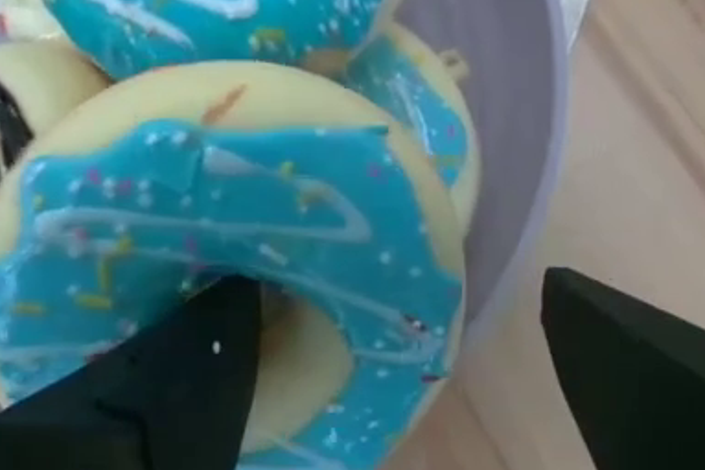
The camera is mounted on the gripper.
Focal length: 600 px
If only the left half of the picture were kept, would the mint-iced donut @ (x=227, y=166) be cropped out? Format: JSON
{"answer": "no"}
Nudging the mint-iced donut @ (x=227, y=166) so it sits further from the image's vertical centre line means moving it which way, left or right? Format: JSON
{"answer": "left"}
